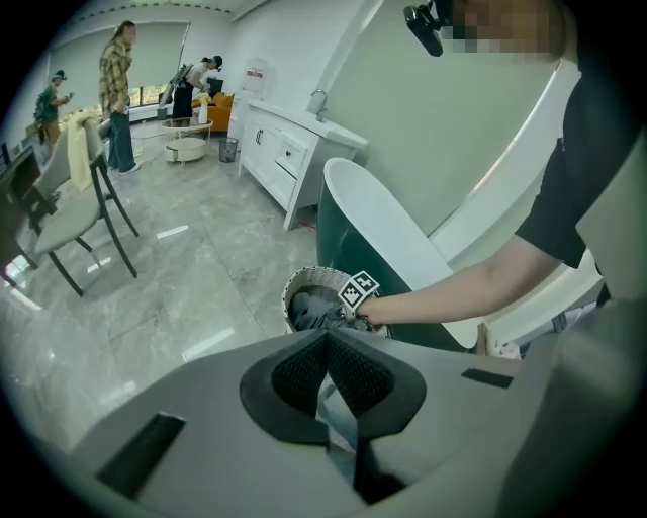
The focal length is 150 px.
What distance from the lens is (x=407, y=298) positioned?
0.334 m

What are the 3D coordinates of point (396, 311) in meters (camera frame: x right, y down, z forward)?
(0.174, 0.137, 0.338)

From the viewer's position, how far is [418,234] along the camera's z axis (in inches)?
38.81

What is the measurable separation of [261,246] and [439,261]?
4.235 feet

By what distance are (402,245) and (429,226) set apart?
31.5cm

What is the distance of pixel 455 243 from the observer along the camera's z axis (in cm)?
87.7

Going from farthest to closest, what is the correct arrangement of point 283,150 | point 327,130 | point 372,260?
point 283,150 → point 327,130 → point 372,260

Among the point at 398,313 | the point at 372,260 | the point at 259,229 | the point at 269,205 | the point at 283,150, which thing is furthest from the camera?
the point at 269,205

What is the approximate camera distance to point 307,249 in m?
1.226

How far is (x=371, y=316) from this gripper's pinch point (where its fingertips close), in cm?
30.8

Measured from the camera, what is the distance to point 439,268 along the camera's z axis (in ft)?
3.121

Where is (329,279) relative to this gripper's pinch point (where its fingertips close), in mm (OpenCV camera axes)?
(12, 62, 585)

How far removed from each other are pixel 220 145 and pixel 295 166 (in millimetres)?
1458

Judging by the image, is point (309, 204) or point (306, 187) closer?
point (306, 187)

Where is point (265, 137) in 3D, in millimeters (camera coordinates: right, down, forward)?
(-480, -953, 1014)

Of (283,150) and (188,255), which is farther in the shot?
(283,150)

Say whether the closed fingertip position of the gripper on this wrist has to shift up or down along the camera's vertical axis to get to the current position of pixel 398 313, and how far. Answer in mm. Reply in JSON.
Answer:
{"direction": "down", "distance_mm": 87}

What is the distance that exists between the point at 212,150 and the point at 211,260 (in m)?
2.019

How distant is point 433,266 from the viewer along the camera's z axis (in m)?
0.971

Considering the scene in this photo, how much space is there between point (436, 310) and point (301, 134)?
1.080 meters

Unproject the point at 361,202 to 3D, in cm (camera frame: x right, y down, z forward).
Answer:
(25.7, -36.5, 102.9)

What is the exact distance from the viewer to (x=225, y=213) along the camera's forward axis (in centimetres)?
111.6

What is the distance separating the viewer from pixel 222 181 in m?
1.352

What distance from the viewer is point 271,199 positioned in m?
1.447

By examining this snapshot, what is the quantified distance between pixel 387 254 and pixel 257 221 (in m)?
1.085

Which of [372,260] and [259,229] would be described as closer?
[372,260]

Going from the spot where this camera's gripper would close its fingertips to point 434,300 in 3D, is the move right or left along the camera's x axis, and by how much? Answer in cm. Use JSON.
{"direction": "right", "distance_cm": 23.6}
